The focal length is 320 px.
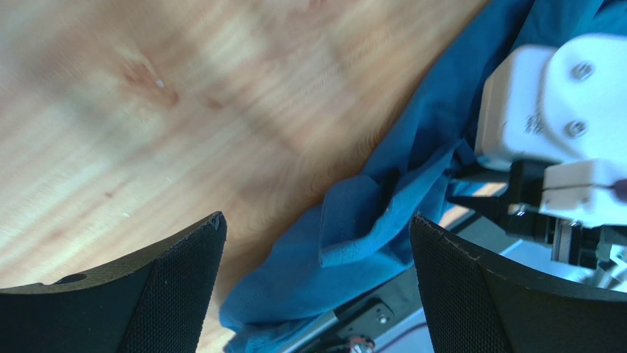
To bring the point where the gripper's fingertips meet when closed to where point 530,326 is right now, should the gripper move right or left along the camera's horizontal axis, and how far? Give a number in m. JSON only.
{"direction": "right", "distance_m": 0.044}

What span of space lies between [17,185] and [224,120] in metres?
0.102

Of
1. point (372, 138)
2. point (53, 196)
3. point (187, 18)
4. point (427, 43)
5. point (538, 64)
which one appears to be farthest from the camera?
point (372, 138)

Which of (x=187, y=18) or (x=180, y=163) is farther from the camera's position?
(x=180, y=163)

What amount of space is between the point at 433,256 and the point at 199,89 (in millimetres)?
131

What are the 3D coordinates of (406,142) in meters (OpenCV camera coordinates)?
(0.060, -0.025, 0.216)

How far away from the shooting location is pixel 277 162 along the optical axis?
8.02 inches

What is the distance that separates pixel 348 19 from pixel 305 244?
0.142m

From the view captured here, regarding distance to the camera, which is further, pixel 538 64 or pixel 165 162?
pixel 165 162

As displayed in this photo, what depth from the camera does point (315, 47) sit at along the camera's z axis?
0.168 metres

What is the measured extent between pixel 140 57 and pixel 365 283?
0.630 feet

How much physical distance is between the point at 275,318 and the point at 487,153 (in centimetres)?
18.4

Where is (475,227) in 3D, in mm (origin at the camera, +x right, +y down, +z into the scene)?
(185, 56, 371)

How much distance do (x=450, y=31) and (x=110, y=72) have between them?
7.38 inches

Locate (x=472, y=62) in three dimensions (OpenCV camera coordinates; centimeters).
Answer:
(9.9, -7.5, 20.2)

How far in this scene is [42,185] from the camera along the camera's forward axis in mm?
155

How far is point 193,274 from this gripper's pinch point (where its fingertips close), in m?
0.060

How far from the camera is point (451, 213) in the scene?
13.09 inches

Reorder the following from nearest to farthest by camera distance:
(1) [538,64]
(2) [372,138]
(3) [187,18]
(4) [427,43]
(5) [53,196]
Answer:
(1) [538,64]
(3) [187,18]
(5) [53,196]
(4) [427,43]
(2) [372,138]

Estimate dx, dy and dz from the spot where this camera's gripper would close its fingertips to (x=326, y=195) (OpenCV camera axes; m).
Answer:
(0.007, -0.008, 0.066)

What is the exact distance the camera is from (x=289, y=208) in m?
0.233

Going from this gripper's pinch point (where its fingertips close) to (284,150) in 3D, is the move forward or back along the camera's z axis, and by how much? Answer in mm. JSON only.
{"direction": "forward", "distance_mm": 51}

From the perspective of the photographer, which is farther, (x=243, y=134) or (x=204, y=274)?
(x=243, y=134)

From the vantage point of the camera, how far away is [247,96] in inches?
6.68

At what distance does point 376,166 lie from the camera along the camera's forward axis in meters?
0.223

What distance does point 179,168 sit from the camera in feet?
0.588

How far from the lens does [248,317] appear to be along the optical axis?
0.238 m
